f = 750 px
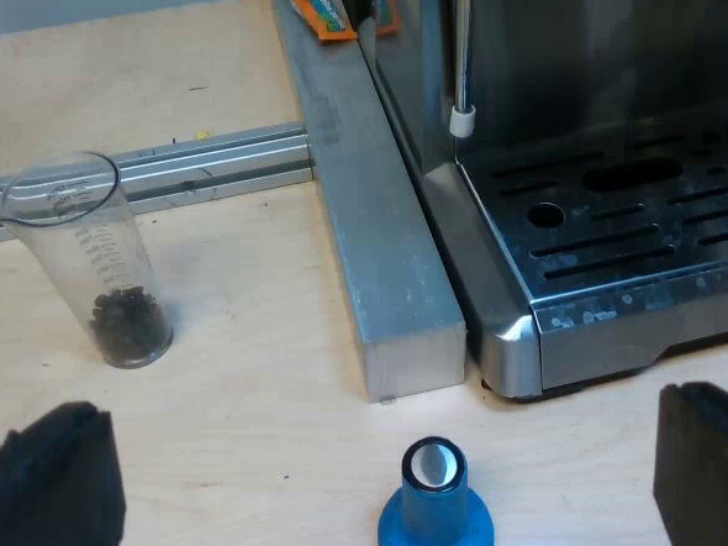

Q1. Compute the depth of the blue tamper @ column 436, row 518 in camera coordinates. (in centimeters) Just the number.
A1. 28.7

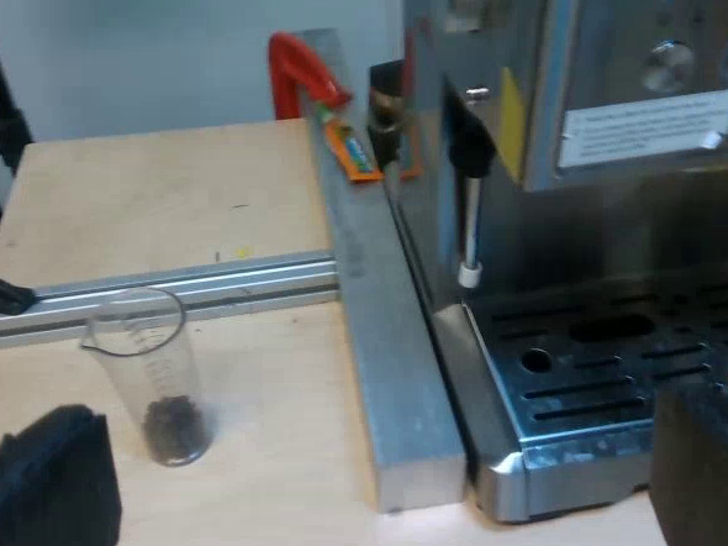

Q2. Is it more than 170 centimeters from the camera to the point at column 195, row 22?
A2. No.

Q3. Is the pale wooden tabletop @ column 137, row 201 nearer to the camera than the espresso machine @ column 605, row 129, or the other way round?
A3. espresso machine

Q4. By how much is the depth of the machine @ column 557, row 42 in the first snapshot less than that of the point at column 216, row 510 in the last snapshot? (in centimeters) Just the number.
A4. 6.5

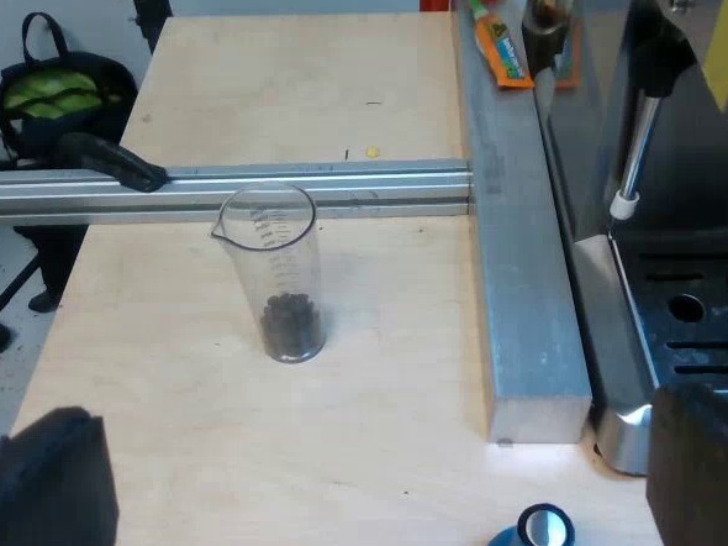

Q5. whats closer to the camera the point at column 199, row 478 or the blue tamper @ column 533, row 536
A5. blue tamper @ column 533, row 536

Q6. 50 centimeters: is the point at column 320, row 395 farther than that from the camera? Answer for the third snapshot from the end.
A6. No.

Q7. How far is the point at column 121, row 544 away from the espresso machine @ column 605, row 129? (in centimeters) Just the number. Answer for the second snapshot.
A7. 35.0

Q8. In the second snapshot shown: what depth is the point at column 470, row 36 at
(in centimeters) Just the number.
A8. 34.5

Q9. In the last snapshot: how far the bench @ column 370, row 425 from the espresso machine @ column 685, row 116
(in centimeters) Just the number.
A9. 24.0

